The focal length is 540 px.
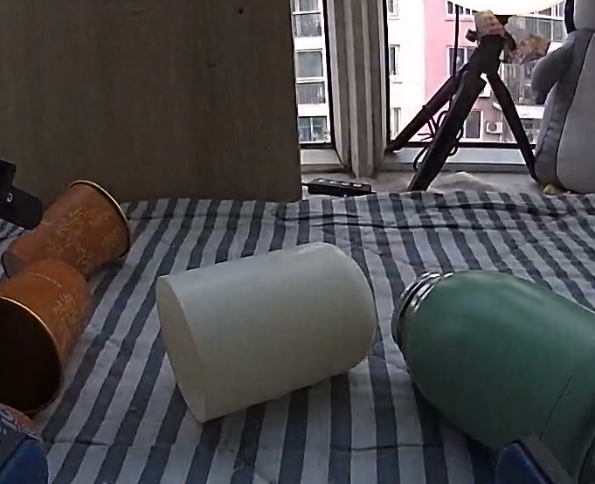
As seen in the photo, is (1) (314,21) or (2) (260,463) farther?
(1) (314,21)

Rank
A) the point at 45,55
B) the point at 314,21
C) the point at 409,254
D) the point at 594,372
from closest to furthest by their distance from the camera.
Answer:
1. the point at 594,372
2. the point at 409,254
3. the point at 45,55
4. the point at 314,21

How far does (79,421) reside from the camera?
25.6cm

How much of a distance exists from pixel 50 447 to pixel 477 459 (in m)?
0.207

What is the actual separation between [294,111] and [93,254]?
10.19 inches

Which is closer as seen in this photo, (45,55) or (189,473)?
(189,473)

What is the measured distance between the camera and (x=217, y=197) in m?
0.568

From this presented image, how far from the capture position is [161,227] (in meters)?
0.491

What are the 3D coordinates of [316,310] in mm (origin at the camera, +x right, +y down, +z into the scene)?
(9, 32, 249)

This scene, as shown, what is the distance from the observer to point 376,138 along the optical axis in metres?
0.630

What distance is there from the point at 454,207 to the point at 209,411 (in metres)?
0.334

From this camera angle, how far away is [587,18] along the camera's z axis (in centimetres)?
50.3

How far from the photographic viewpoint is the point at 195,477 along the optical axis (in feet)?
0.718

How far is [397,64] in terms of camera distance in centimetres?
62.1

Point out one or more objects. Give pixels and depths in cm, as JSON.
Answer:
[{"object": "green flask", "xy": [521, 367], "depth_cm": 19.3}, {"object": "white cylinder", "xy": [267, 328], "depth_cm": 23.8}]

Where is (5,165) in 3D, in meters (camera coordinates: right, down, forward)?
(-0.146, -0.041, 0.241)

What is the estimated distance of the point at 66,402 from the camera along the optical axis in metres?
0.271

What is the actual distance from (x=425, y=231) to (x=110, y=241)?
10.22 inches
